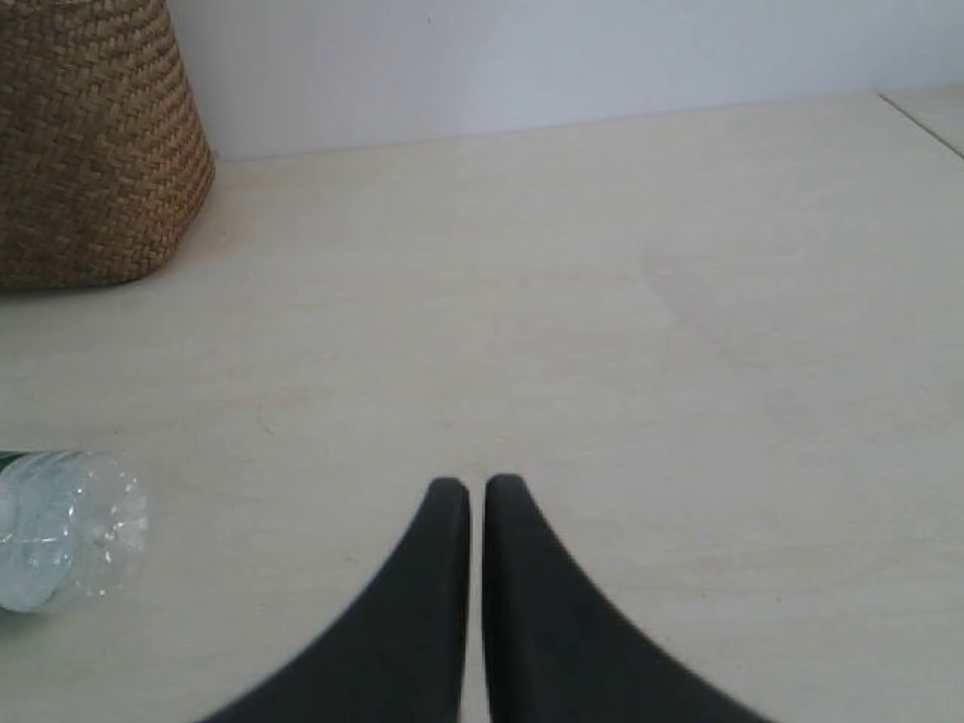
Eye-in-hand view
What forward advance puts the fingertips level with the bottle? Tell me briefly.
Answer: Around 145 millimeters to go.
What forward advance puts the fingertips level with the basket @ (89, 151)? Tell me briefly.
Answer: Around 362 millimeters to go.
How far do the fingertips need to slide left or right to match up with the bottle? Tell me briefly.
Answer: Roughly 156 millimeters left for the bottle.
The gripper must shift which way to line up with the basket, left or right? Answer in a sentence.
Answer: I'm going with left.
